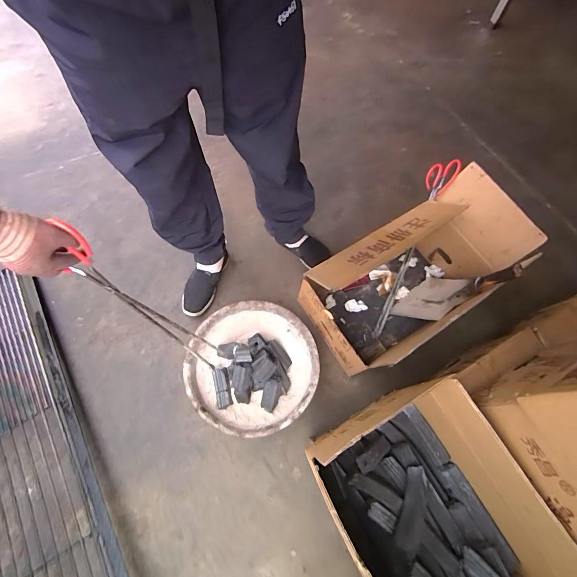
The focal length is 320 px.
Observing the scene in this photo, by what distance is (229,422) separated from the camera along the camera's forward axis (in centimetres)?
84.0

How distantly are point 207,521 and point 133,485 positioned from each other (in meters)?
0.214

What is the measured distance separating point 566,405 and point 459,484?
431 mm

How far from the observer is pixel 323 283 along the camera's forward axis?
79.8 cm

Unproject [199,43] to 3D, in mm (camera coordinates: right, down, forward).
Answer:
(-125, -342, 450)

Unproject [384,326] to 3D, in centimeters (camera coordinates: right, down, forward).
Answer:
(30.7, 12.0, 102.6)

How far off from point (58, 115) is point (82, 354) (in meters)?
1.057

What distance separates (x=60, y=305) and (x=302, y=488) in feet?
2.977

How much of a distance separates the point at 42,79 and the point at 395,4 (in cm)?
183.0

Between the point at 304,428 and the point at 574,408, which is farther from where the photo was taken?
the point at 304,428

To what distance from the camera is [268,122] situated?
2.020 feet

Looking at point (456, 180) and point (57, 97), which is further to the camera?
point (57, 97)

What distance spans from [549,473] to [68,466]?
40.37 inches

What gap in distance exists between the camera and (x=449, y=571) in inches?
26.07

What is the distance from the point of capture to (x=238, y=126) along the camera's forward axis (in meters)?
0.617

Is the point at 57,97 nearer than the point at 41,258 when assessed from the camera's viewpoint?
No

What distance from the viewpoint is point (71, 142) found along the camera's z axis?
131.4cm

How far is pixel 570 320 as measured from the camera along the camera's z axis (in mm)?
799

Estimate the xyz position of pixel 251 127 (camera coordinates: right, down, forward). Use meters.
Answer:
(-0.070, -0.307, 0.617)

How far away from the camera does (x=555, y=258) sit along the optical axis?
3.897 feet

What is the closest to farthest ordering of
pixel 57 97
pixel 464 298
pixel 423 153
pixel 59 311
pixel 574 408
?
pixel 574 408
pixel 464 298
pixel 59 311
pixel 423 153
pixel 57 97

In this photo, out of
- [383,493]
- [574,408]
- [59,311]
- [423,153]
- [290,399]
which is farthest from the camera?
[423,153]

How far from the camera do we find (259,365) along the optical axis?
2.803ft
